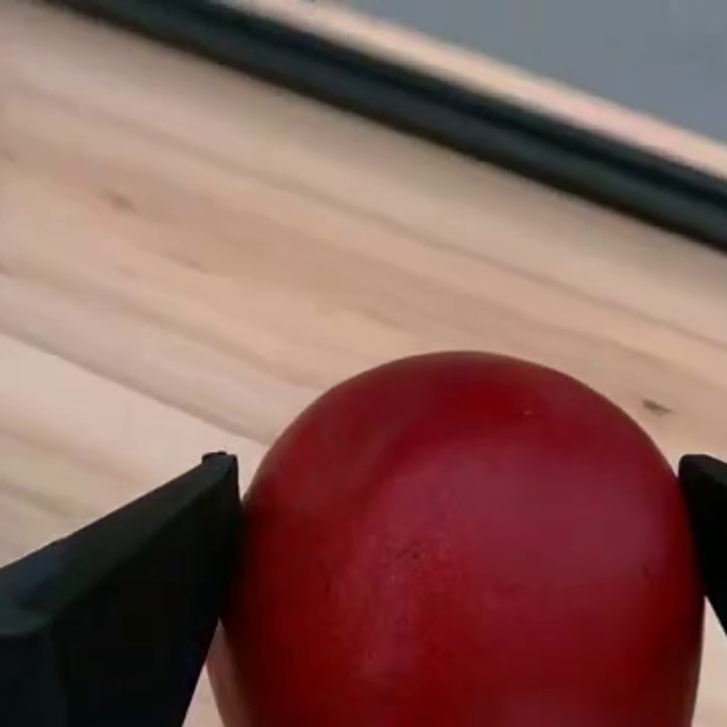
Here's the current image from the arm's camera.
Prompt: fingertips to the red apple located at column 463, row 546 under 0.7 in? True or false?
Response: False

